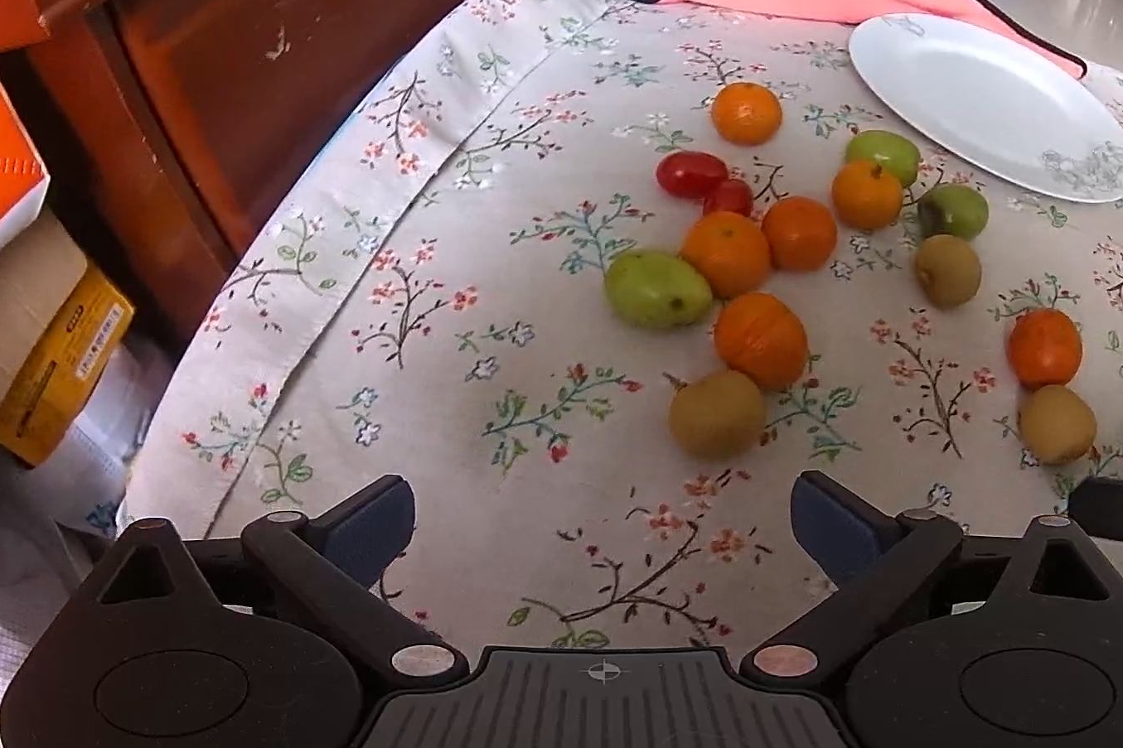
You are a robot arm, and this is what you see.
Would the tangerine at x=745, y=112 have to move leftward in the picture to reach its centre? yes
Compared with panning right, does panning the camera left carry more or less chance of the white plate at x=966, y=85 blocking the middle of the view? less
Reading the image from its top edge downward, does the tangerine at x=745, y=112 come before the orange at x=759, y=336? yes
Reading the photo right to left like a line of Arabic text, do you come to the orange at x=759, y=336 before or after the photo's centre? before
